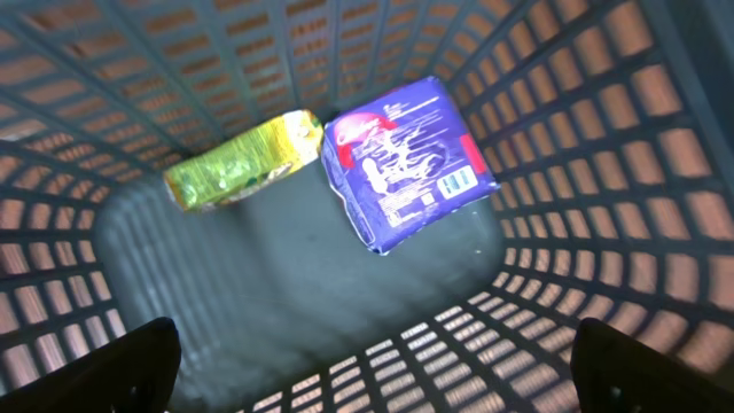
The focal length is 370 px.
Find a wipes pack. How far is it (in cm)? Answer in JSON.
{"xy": [401, 155], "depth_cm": 31.9}
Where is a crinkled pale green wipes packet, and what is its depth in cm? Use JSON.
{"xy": [212, 179], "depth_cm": 30.3}
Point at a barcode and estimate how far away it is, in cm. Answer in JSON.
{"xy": [460, 181], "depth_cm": 32.5}
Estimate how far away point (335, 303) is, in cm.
36.2
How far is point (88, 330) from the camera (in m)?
0.288
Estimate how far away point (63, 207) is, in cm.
28.6
